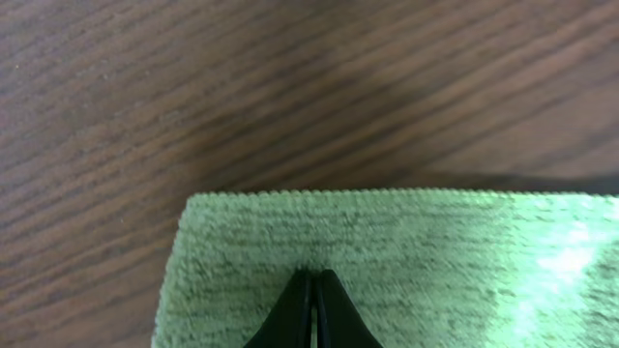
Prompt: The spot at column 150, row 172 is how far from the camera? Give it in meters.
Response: The depth is 0.102 m.

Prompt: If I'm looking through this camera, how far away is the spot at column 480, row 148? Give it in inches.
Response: Roughly 3.8 in.

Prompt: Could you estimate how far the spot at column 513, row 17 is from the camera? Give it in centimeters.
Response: 9.9 cm from the camera.

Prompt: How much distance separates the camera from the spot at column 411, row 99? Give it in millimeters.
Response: 99 mm, roughly.

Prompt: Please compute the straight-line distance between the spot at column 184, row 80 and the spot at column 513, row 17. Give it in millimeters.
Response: About 108 mm, straight-line.

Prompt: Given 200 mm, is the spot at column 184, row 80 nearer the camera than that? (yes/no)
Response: Yes.

